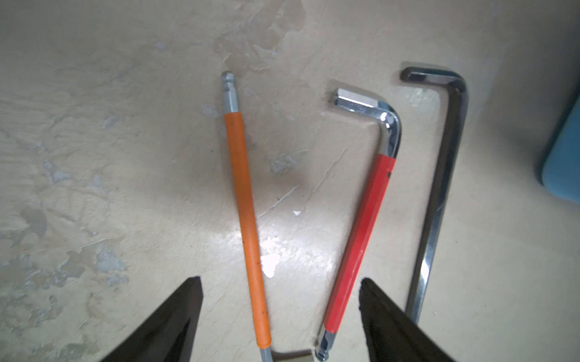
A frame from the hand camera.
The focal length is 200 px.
Operator: camera to point <502, 327> distance pls
A. 0.17 m
B. 0.35 m
C. 0.69 m
Robot: A
Operator: What's the camera depth reading for point <276, 163>?
A. 0.07 m
B. 0.14 m
Robot: B
Operator: Checking: how far is point <274, 306> from my camera right now?
A. 0.16 m
B. 0.07 m
Robot: A
Operator: Please tell me the depth of point <84, 238> as seen from the camera.
A. 0.14 m
B. 0.24 m
C. 0.42 m
Robot: A
Operator: How long would a straight line from point <403, 115> to point <84, 238> be?
A. 0.23 m
B. 0.14 m
Robot: A
Operator: Estimate the distance between the camera and point <176, 249>.
A. 0.62 m
B. 0.30 m
C. 0.14 m
D. 1.28 m
Robot: C
Operator: Find the distance between point <403, 115> and the camera.
A. 0.24 m
B. 0.14 m
C. 0.72 m
D. 0.41 m
Robot: B
